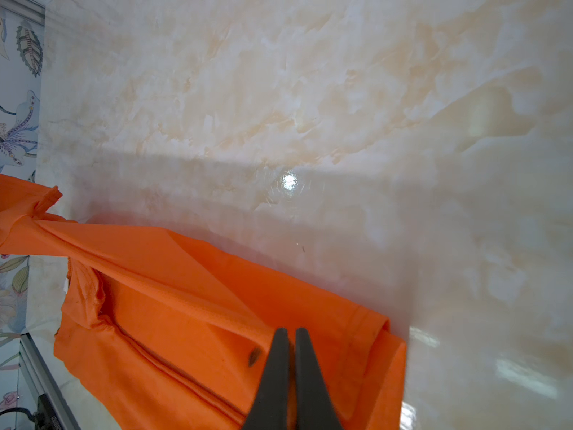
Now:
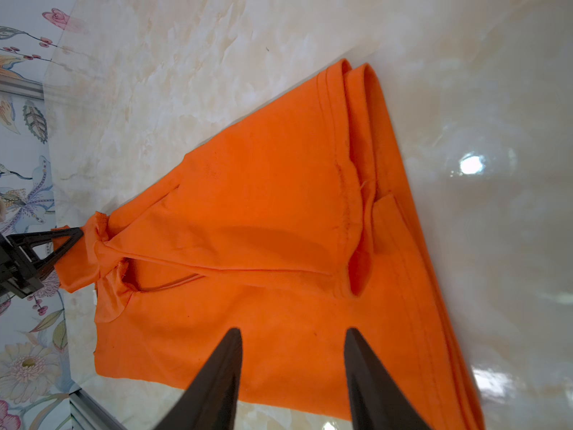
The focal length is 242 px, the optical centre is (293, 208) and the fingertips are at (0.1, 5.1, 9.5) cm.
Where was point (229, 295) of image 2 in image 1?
[201, 419]
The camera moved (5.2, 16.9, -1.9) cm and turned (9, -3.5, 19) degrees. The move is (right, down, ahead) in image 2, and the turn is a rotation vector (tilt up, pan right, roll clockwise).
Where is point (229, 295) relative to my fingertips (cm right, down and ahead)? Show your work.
In image 1: (201, 419)
Lens distortion: small
Without the rotation = (201, 419) rotated by (-9, 3.5, -19) degrees = (294, 514)
Shift in y = 514 - 295 = 219 px
Pixels from centre = 514 - 208 = 306 px
Depth = (focal length × move down - pixels from centre × move ahead) / shift = (242 × 16.9 - 306 × (-1.9)) / 219 = (4089.8 - (-581.4)) / 219 = 4671.2 / 219 = 21.3 cm
Right of the camera ≈ -5.7 cm
Down from the camera ≈ 7.2 cm
From the fingertips = (right, down, depth) - fingertips = (-5.7, 7.2, 21.3) - (0.1, 5.1, 9.5) = (-5.8, 2.1, 11.8) cm
Is that point where the fingertips would close? no
